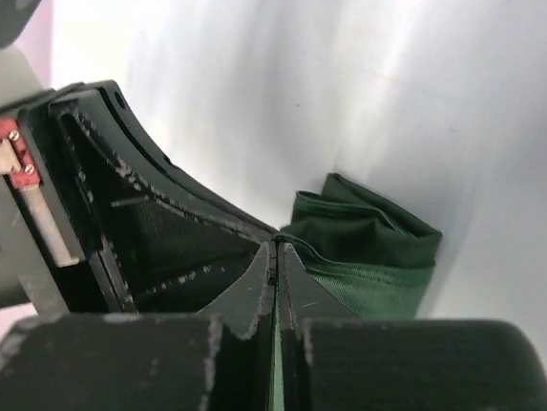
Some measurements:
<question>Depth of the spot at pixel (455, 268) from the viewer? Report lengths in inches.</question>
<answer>5.9 in</answer>
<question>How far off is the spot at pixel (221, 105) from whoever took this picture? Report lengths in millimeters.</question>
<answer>255 mm</answer>
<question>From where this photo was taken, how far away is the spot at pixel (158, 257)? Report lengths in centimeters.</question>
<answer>15.6 cm</answer>
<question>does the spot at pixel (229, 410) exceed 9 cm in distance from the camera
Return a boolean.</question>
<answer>false</answer>
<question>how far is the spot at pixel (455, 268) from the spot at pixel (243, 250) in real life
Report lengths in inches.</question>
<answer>3.5 in</answer>
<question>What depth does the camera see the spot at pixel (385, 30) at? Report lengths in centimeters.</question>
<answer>16.4 cm</answer>
